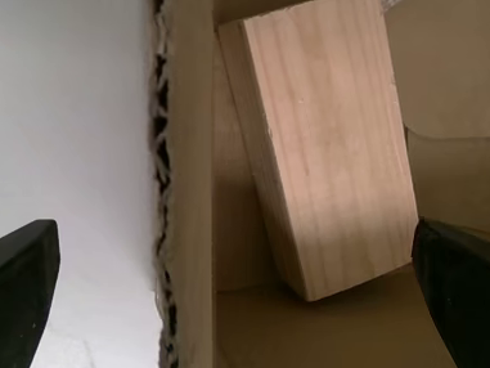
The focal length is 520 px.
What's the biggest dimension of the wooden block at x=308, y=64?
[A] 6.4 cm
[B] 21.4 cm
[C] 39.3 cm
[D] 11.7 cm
[D]
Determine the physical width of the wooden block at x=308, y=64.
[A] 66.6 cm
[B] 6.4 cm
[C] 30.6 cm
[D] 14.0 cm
[B]
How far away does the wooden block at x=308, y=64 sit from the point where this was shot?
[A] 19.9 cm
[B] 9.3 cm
[A]
